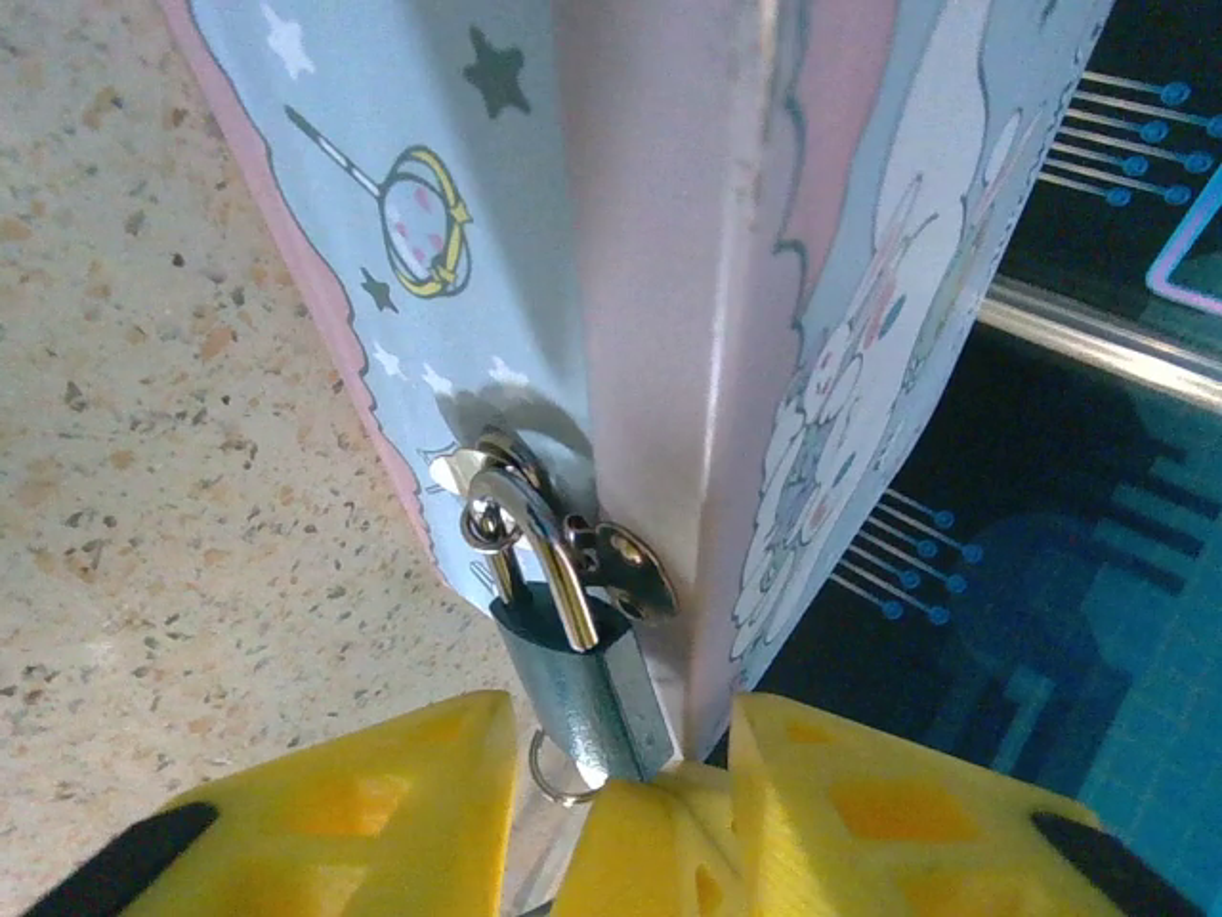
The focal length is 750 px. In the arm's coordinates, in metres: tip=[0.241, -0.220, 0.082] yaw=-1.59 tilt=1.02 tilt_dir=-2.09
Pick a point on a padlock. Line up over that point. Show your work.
Padlock: at (583, 681)
Going straight down, the gripper lands at: (554, 683)
Offset right in the image ≈ 0.003 m
Offset up in the image ≈ -0.001 m
Image right, in the arm's axes = (cos(yaw), sin(yaw)) = (cos(-1.59), sin(-1.59)) = (-0.019, -1.000)
Image up, in the arm's axes = (-sin(yaw), cos(yaw)) = (1.000, -0.019)
Move = offset right · image right + offset up · image up = 0.003 · (-0.019, -1.000) + (-0.001) · (1.000, -0.019) = (-0.001, -0.003) m
Goal = tip + move = (0.241, -0.220) + (-0.001, -0.003) = (0.240, -0.223) m
Distance to move = √((-0.001)² + (-0.003)²) = 0.003 m
Lined up to begin with (within 0.02 m)? 0.003 < 0.02, so yes
